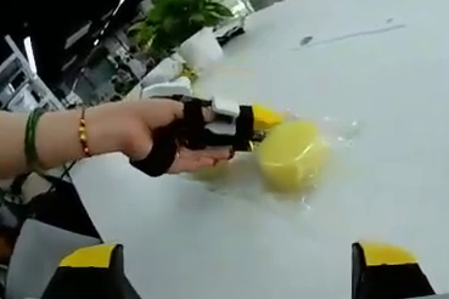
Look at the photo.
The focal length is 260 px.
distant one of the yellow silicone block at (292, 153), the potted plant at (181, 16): The potted plant.
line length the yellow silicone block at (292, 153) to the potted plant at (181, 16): 71.6 centimeters.
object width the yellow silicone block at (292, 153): 7.6 centimeters.
